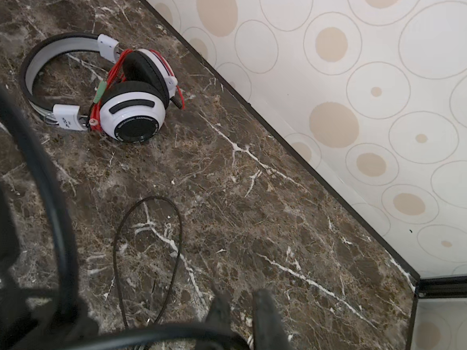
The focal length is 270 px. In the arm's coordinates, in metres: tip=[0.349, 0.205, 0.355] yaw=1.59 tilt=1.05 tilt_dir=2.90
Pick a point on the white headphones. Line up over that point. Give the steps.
White headphones: pixel (133, 98)
Where the gripper would land: (135, 315)
Gap right in the image ≈ -0.060 m
Gap up in the image ≈ 0.253 m
Image right, in the arm's axes = (cos(yaw), sin(yaw)) = (cos(1.59), sin(1.59)) = (-0.019, 1.000)
Image up, in the arm's axes = (-sin(yaw), cos(yaw)) = (-1.000, -0.019)
Move = gap right · image right + gap up · image up = -0.060 · (-0.019, 1.000) + 0.253 · (-1.000, -0.019) = (-0.252, -0.065) m
New position = tip + move = (0.349, 0.205) + (-0.252, -0.065) = (0.097, 0.140) m
Distance to move = √((-0.252)² + (-0.065)²) = 0.260 m
Lined up to begin with (within 0.02 m)? 0.260 ≥ 0.02, so no
